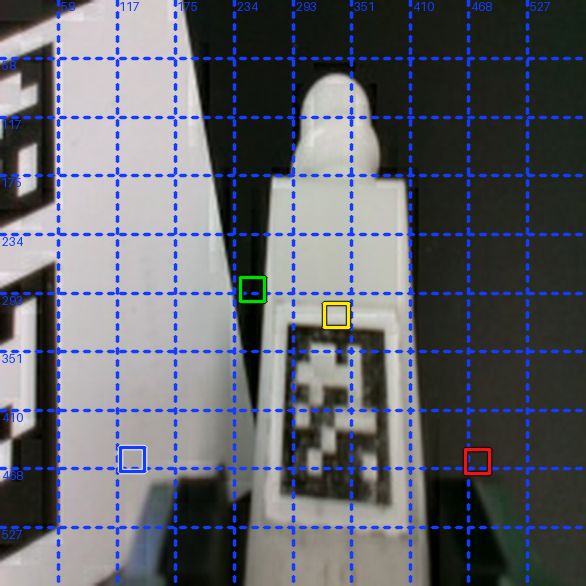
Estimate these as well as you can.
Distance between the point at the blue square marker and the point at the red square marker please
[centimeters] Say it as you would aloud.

nine centimetres

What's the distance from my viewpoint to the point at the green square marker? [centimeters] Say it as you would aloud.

twelve centimetres

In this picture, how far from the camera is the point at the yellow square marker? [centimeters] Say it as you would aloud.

eight centimetres

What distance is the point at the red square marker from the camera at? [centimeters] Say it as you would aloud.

ten centimetres

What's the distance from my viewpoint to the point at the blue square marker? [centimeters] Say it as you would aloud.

ten centimetres

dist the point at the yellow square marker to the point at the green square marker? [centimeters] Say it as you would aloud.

four centimetres

